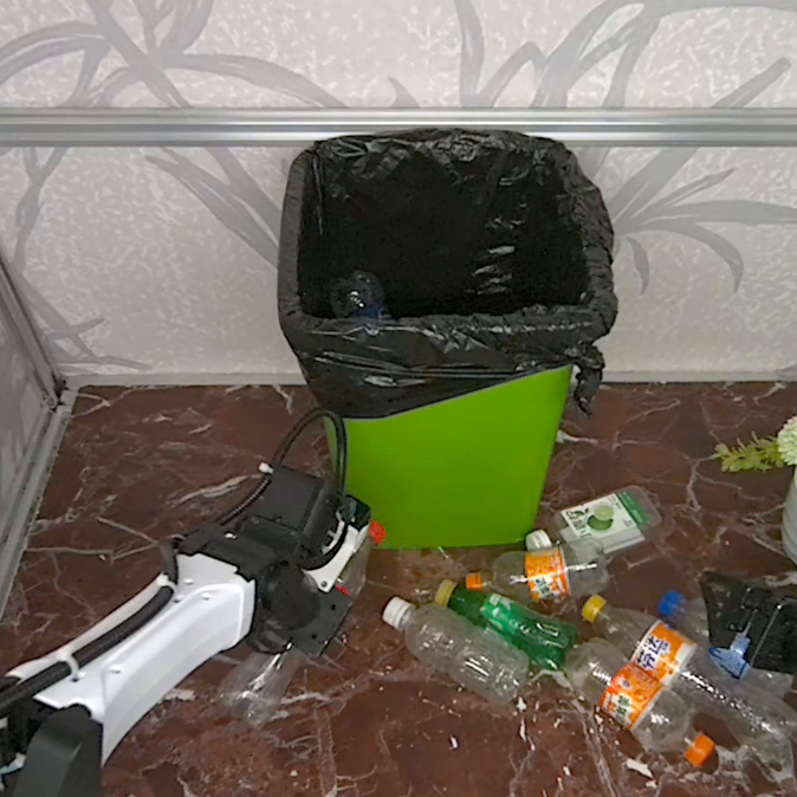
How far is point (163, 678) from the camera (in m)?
0.55
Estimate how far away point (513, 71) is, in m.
0.95
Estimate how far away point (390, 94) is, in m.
0.96
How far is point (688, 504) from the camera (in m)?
1.11
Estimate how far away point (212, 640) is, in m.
0.60
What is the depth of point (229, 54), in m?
0.93
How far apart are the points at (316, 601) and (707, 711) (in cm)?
43.0
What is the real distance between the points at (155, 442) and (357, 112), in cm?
50.7
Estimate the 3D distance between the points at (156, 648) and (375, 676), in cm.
44.9
